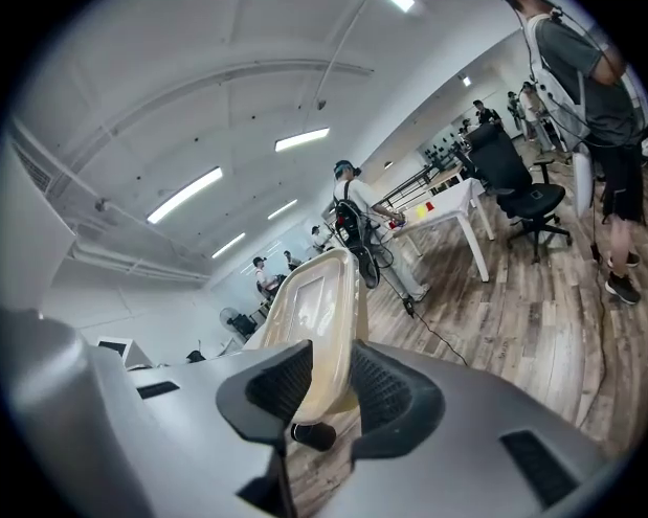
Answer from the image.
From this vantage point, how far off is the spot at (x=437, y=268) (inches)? Roughly 71.4 in.
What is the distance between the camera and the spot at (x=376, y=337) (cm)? Roughly 161.1 cm.
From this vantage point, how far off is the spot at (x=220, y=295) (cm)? Roughly 563.1 cm.
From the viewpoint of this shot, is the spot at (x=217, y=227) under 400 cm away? No.
